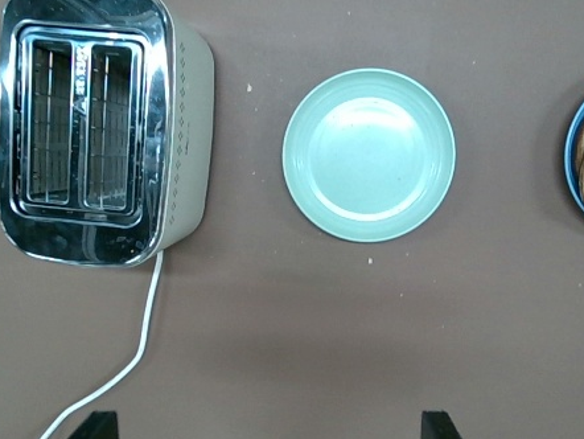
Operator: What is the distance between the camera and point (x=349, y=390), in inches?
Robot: Depth: 25.7 in.
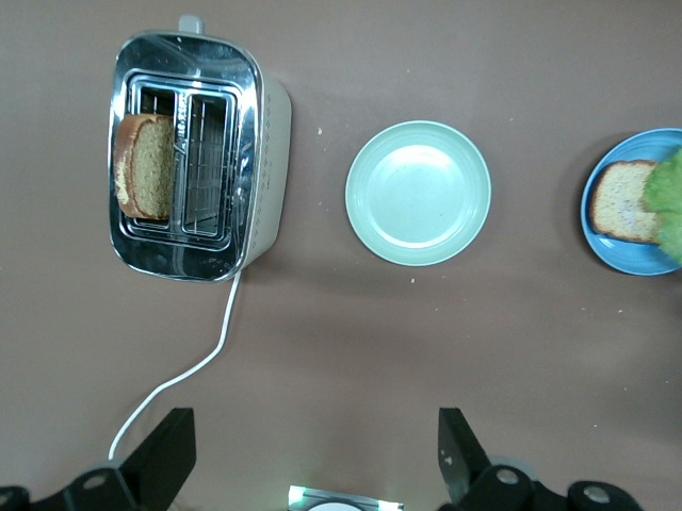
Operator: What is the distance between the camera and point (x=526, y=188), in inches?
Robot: Depth: 22.9 in.
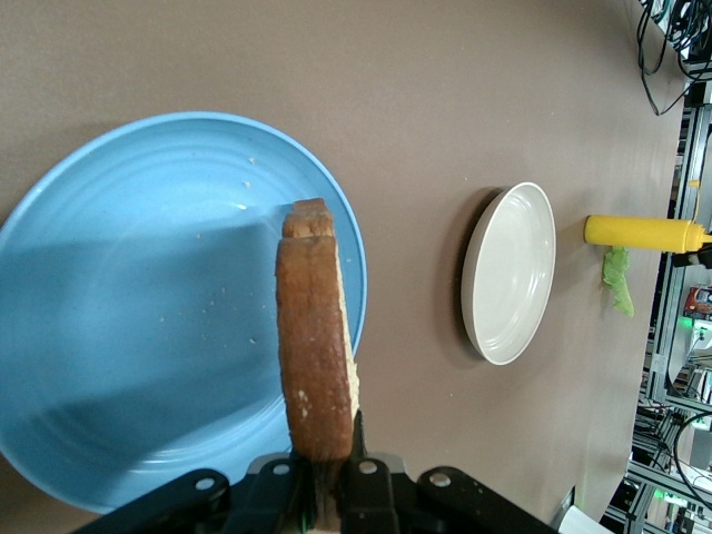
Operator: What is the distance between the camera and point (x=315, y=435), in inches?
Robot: Depth: 4.6 in.
